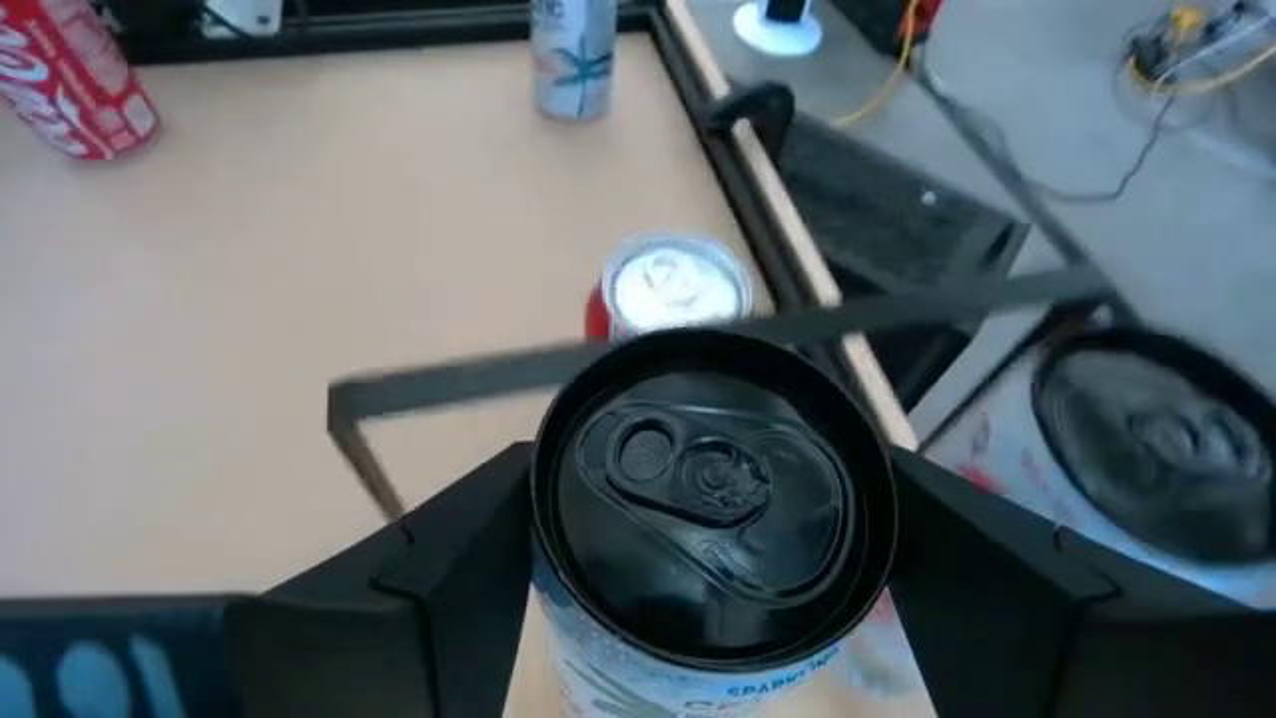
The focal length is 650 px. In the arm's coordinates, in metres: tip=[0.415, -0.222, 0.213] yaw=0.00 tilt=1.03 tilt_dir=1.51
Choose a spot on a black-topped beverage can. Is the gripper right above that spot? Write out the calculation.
Black-topped beverage can: at (712, 497)
Going straight down, the gripper lands at: (710, 471)
Error right in the image ≈ -0.003 m
Error up in the image ≈ -0.011 m
Image right, in the arm's axes = (cos(yaw), sin(yaw)) = (cos(0.00), sin(0.00)) = (1.000, 0.000)
Image up, in the arm's axes = (-sin(yaw), cos(yaw)) = (0.000, 1.000)
Move = error right · image right + error up · image up = -0.003 · (1.000, 0.000) + (-0.011) · (0.000, 1.000) = (-0.003, -0.011) m
Target = tip + move = (0.415, -0.222) + (-0.003, -0.011) = (0.412, -0.233) m
Distance to move = √((-0.003)² + (-0.011)²) = 0.011 m
Lined up (within 0.02 m)? 0.011 < 0.02, so yes
